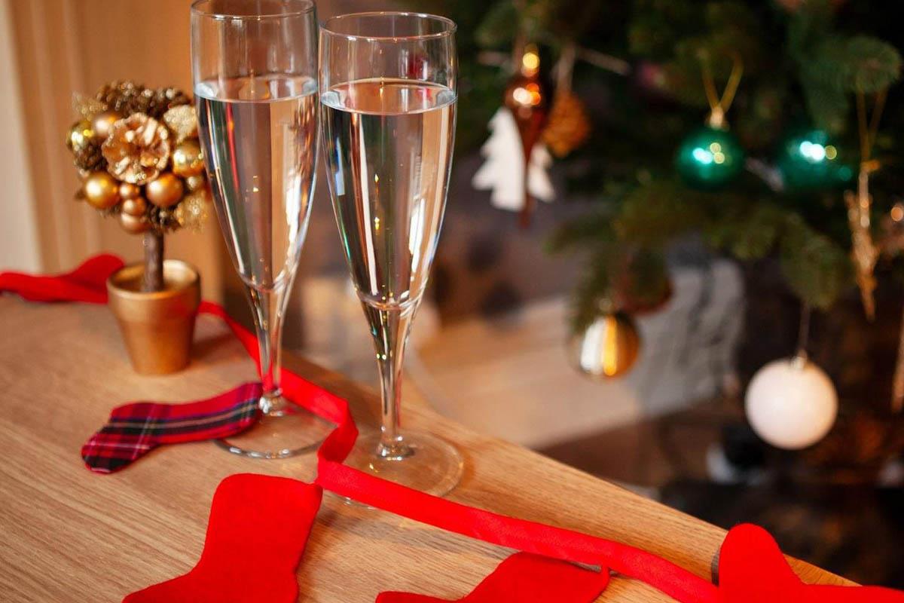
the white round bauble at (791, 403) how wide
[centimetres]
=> Around 7.0 cm across.
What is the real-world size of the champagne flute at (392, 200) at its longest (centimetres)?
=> Best guess, 22.8 cm.
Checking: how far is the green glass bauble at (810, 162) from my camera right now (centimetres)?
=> It's about 112.7 cm away.
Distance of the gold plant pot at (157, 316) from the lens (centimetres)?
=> Its depth is about 89.8 cm.
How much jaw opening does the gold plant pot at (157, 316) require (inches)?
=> Around 1.9 in, I'd say.
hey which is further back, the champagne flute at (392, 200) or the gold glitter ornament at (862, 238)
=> That's the gold glitter ornament.
